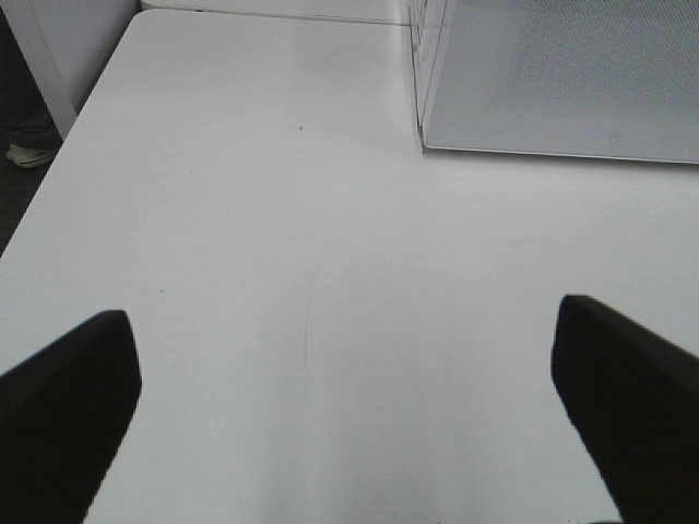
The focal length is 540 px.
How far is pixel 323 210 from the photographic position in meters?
0.486

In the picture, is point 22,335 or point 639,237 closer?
point 22,335

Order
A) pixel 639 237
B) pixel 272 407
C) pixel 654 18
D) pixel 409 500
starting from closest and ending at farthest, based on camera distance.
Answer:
1. pixel 409 500
2. pixel 272 407
3. pixel 654 18
4. pixel 639 237

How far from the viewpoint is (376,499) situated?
1.089 ft

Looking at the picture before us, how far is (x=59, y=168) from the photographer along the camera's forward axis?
50.2 centimetres

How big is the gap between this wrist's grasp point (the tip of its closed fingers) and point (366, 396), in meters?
0.265

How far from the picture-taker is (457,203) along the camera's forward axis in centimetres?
50.0

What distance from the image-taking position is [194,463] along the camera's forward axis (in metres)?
0.340

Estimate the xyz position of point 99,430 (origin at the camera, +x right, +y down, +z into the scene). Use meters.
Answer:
(-0.047, 0.037, 0.103)

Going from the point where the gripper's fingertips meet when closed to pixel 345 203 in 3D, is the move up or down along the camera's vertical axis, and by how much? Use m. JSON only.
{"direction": "up", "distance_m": 0.063}

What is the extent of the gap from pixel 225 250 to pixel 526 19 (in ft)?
0.994

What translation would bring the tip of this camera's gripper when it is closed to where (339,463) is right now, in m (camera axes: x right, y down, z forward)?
(-0.005, 0.112, 0.224)

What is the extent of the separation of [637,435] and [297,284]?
0.348 meters

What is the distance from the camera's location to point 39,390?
8.5 cm

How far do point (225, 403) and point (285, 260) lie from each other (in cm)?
12.7

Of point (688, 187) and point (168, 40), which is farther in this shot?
point (168, 40)

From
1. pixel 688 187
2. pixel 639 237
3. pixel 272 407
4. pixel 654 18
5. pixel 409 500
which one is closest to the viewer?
pixel 409 500

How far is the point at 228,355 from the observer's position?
0.388m

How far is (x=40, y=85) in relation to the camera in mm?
544

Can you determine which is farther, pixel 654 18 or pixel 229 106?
pixel 229 106

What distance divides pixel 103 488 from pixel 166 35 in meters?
0.522

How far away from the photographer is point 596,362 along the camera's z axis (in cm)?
10.7

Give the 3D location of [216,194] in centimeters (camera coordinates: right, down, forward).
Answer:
(-11.9, -3.9, 49.0)

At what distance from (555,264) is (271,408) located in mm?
263

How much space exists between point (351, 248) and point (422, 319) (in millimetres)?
87

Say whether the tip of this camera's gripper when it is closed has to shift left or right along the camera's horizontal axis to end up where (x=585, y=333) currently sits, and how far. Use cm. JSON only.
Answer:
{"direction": "right", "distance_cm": 4.8}

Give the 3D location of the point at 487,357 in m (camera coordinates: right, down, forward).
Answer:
(0.103, 0.088, 0.399)
